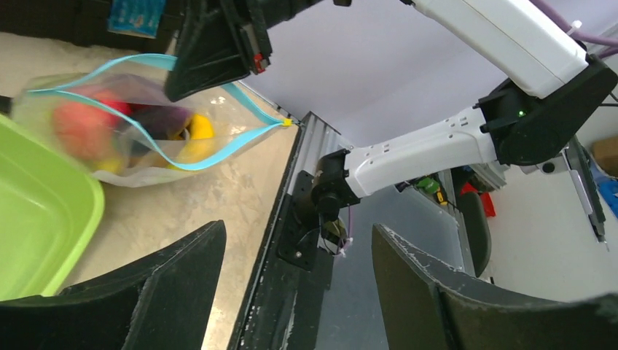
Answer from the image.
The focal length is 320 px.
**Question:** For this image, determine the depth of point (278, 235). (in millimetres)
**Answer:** 523 millimetres

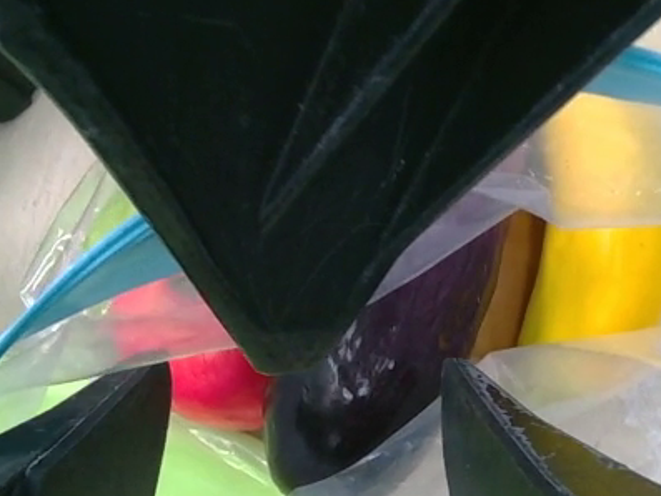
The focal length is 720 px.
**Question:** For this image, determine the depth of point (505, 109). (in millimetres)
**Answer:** 83 millimetres

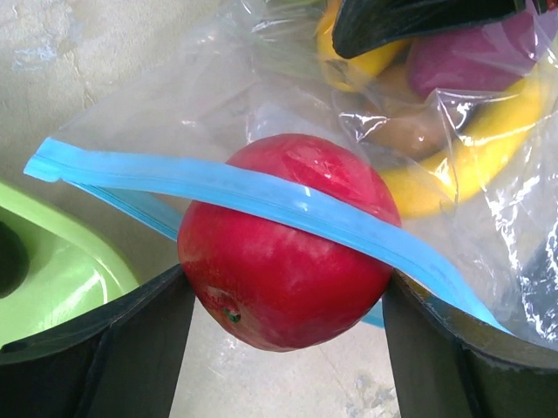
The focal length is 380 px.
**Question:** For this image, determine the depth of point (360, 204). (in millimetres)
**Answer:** 115 millimetres

